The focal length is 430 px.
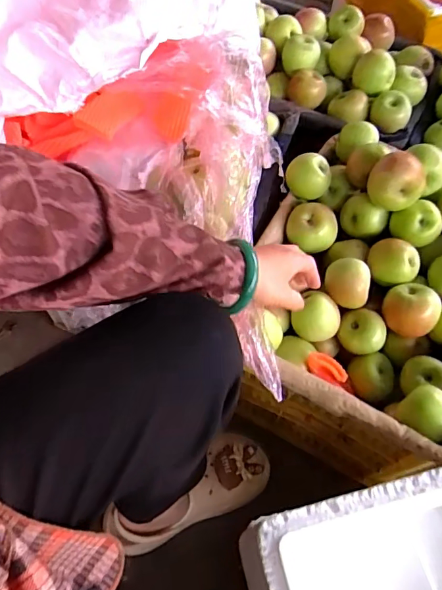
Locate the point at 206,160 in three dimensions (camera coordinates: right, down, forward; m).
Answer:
(-0.018, -0.171, 0.548)

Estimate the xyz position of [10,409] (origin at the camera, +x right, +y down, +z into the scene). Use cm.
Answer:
(-17.8, 9.7, 36.2)

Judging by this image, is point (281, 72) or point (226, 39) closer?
point (226, 39)

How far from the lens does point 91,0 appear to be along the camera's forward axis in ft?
1.693

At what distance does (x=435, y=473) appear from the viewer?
1.428 ft

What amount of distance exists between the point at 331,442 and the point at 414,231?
33.4 centimetres

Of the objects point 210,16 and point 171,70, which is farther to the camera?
point 210,16

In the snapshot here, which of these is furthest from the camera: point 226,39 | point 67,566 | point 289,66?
point 289,66

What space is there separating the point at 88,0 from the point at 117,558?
1.983ft

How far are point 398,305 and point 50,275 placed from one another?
453 mm

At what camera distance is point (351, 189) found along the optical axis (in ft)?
2.201

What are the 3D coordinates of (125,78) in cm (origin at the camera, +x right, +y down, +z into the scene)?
(-11.6, -26.1, 51.9)

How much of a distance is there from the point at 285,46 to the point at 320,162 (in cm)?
29.8

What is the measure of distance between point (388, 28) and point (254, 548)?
0.957 meters

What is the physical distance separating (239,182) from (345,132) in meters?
0.282

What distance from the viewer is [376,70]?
2.409 feet

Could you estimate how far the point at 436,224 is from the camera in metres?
0.603

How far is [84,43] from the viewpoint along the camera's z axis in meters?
0.495

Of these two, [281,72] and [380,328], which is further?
[281,72]

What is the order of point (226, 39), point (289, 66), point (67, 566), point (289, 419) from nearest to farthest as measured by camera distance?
point (67, 566)
point (226, 39)
point (289, 419)
point (289, 66)

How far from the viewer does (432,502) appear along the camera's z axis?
0.562 m

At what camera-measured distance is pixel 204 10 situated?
589 millimetres

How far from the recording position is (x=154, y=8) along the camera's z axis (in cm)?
52.9
